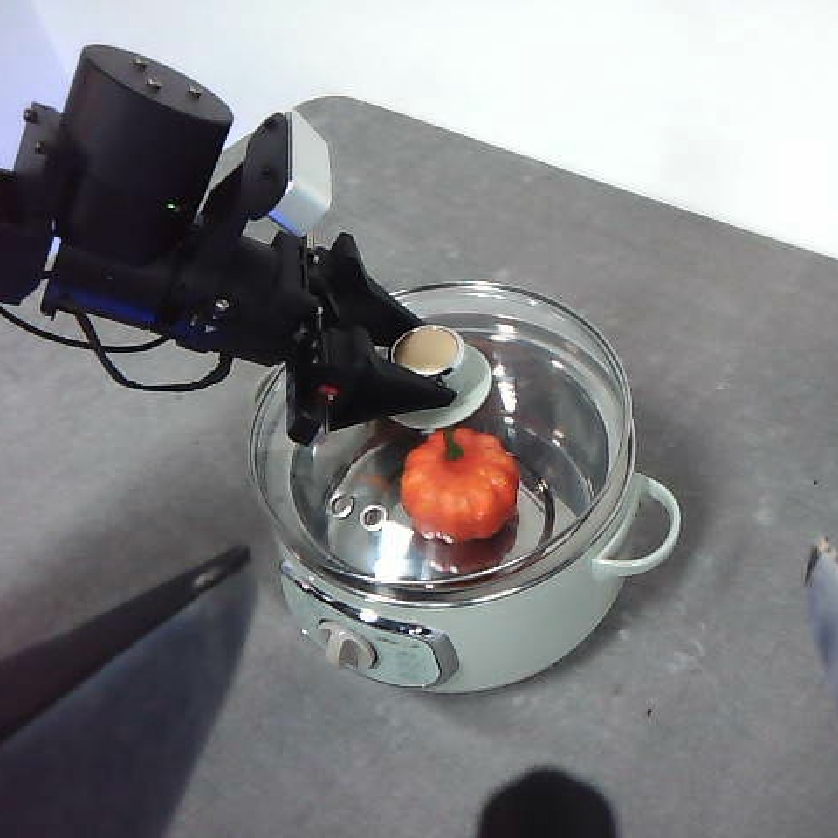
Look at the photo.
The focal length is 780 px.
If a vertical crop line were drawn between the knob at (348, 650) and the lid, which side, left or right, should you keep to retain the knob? left
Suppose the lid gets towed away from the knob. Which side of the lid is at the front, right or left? right
